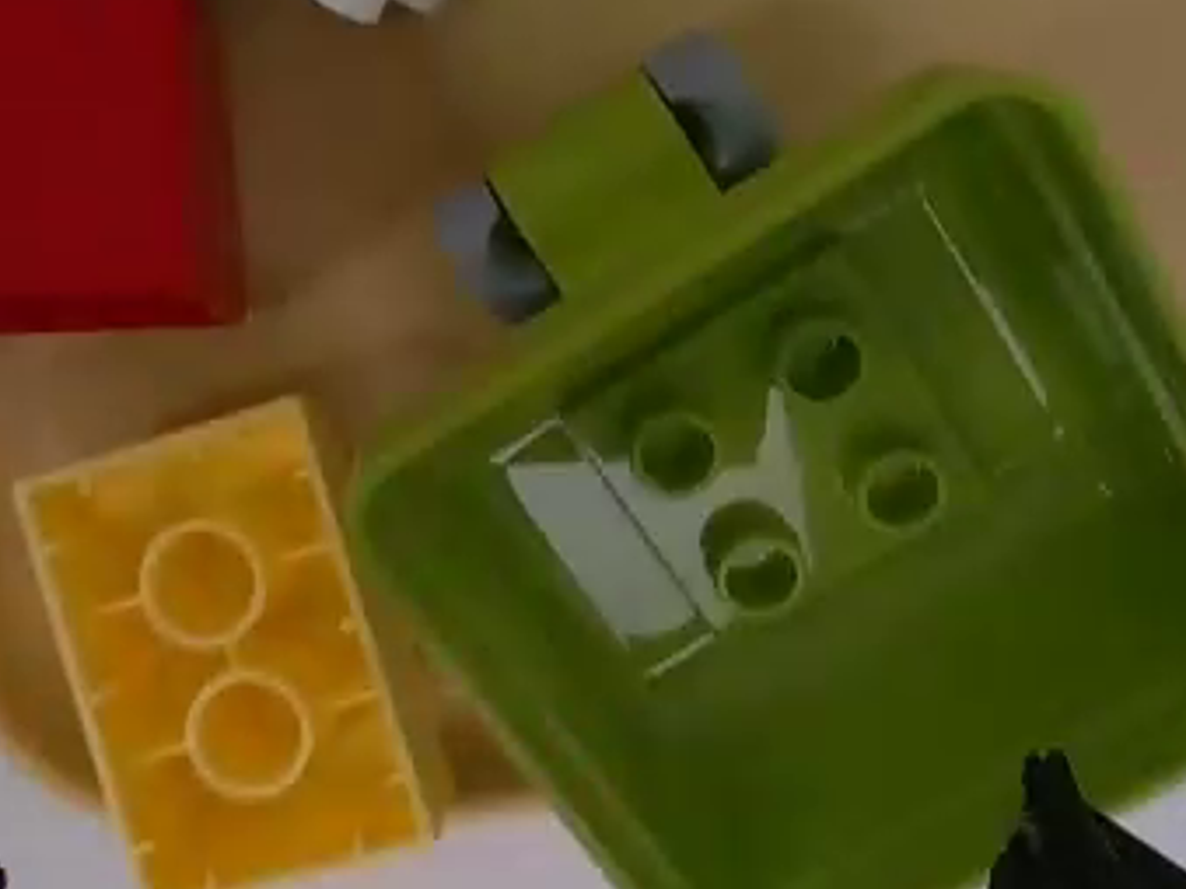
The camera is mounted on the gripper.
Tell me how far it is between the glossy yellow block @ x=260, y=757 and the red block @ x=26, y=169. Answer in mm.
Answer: approx 62 mm
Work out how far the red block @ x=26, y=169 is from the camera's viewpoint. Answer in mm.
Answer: It's about 120 mm away.
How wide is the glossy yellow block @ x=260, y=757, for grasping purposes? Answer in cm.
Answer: I'd put it at 3.1 cm.
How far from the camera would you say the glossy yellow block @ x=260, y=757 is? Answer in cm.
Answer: I'd estimate 13.8 cm.
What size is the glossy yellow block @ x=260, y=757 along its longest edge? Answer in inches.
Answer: Estimated 1.8 in.
